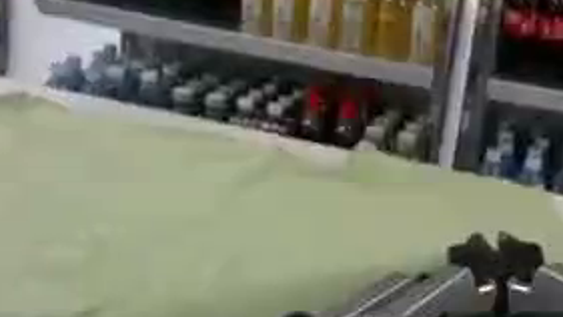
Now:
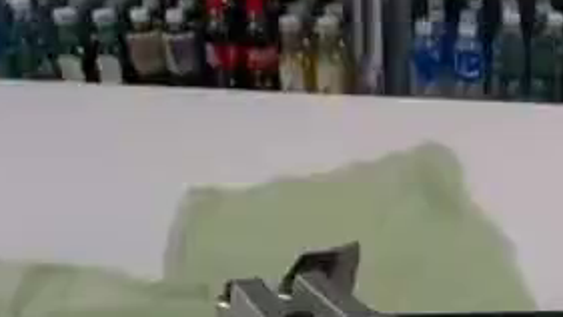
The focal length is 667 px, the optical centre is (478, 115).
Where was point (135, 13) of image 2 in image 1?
[241, 101]
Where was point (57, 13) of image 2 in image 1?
[175, 90]
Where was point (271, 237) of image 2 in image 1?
[386, 255]
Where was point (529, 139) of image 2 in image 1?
out of view
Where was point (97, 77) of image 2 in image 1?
hidden
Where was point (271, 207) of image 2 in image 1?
[386, 236]
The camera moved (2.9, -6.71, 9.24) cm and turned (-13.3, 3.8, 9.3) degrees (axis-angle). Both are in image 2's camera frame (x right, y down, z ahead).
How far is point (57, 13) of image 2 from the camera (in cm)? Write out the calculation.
Same point in image 1: (175, 90)
Lens distortion: too large to triangulate
Depth ≈ 124.5 cm
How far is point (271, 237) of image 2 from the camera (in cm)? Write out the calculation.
Same point in image 1: (386, 255)
Lens distortion: small
Corrected for the turn = (386, 255) rotated by (13.3, -3.8, -9.3) degrees = (354, 116)
Shift in y = 116 - 237 = -121 px
Pixels from centre = 116 - 115 = 1 px
Depth = (focal length · move down - pixels from centre · move ahead) / shift = (667 · (-6.71) - 1 · 9.24) / (-121) = (-4475.57 - 9.24) / (-121) = -4484.81 / (-121) = 37.1 cm
